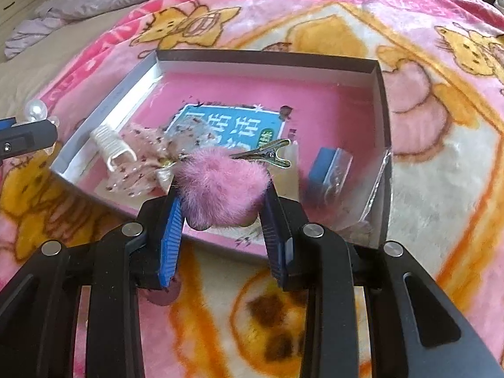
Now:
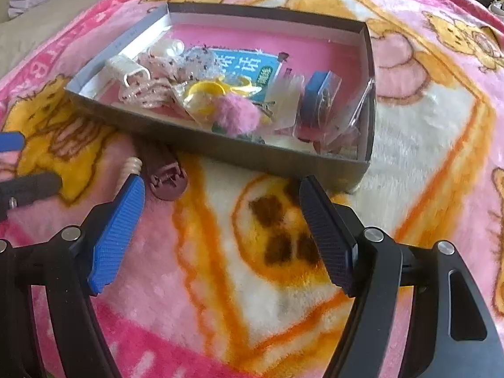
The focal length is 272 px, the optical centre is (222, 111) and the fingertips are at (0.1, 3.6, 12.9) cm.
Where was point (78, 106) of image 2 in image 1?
[66, 186]
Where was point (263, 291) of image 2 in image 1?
out of view
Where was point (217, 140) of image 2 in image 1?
[212, 245]
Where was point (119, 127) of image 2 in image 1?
[110, 211]
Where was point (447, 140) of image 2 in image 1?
[470, 201]
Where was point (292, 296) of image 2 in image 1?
out of view
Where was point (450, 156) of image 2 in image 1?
[472, 223]
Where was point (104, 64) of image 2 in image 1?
[89, 136]
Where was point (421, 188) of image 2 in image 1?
[437, 268]
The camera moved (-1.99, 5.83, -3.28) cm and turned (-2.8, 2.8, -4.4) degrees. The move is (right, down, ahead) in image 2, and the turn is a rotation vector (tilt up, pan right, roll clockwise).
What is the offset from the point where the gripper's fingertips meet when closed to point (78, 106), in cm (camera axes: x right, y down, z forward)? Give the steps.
Same point in image 1: (66, 186)
Lens distortion: too large to triangulate
Depth by eye ≈ 26.8 cm
Right of the camera ≈ -15.6 cm
Down from the camera ≈ -0.6 cm
Offset = (right, down, depth) − fingertips = (-15.6, -0.6, 26.8) − (0.1, 3.6, 12.9) = (-15.7, -4.2, 13.9) cm
Would the fingertips close on that exact spot? no
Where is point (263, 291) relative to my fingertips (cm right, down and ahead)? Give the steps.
Same point in image 1: out of view, so can't triangulate
Depth by eye ≈ 15.1 cm
Right of the camera ≈ 2.8 cm
Down from the camera ≈ 12.0 cm
Offset = (right, down, depth) − fingertips = (2.8, 12.0, 15.1) − (0.1, 3.6, 12.9) = (2.7, 8.4, 2.2) cm
Would the fingertips close on that exact spot? no
